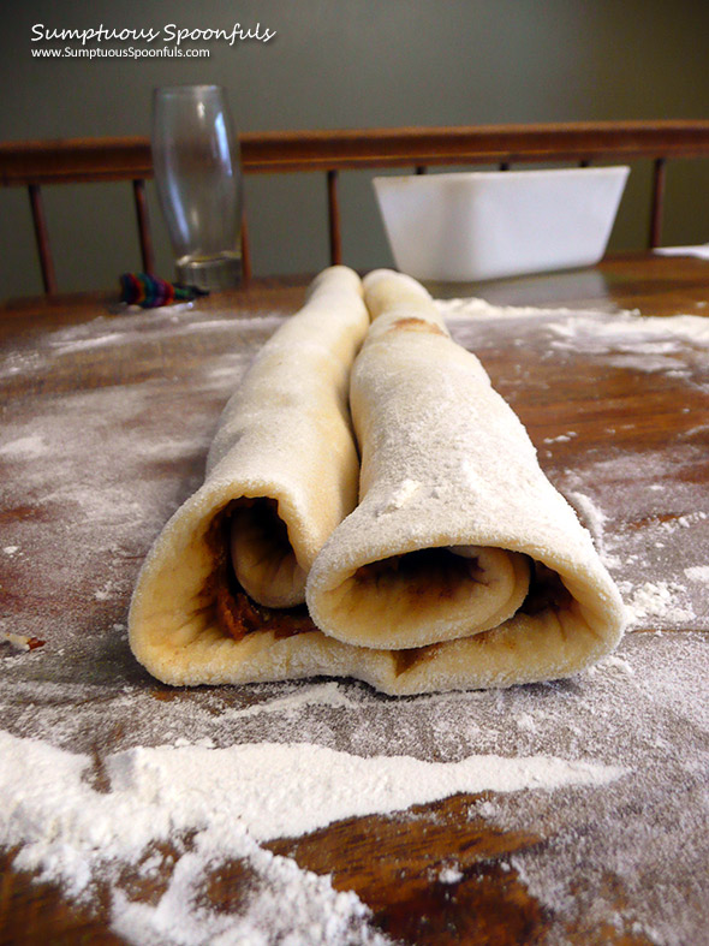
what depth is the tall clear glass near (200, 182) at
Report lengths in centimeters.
83.9

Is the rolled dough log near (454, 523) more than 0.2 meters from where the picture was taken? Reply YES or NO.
YES

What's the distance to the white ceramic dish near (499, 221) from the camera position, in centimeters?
86.5

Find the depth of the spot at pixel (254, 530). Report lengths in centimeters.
42.1

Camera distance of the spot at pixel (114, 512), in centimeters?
48.2

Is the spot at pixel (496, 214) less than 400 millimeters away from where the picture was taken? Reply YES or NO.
NO

